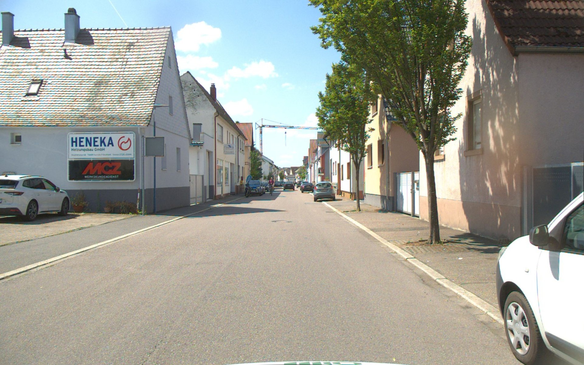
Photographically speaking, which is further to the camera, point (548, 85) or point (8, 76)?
point (8, 76)

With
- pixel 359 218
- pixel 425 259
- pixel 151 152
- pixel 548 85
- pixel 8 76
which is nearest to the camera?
pixel 425 259

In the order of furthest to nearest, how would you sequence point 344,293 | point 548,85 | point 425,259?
point 548,85 → point 425,259 → point 344,293

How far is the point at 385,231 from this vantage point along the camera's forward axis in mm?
14669

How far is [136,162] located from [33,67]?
849 cm

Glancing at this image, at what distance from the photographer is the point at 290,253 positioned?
33.9ft

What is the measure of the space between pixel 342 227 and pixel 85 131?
13.3 meters

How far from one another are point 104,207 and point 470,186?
16287 millimetres

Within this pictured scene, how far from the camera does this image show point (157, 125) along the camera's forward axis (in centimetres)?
2402

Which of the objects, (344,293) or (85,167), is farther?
(85,167)

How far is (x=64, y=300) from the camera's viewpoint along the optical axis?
6508mm

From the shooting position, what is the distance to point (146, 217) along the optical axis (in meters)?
20.8

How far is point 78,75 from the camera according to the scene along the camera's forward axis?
24.7 m

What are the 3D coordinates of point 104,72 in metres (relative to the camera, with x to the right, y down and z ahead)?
(-9.80, -5.20, 24.99)

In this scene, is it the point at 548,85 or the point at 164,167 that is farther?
the point at 164,167

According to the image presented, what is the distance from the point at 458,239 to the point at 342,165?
3416cm

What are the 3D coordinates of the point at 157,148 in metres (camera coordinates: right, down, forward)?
(-6.11, -1.29, 21.60)

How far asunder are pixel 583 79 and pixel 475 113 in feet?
9.82

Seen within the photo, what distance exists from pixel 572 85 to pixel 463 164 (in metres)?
3.91

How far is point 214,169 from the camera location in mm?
40417

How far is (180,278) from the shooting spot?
7.78 meters

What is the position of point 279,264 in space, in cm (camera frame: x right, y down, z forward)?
(-32, 149, 903)

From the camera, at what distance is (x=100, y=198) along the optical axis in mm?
22521
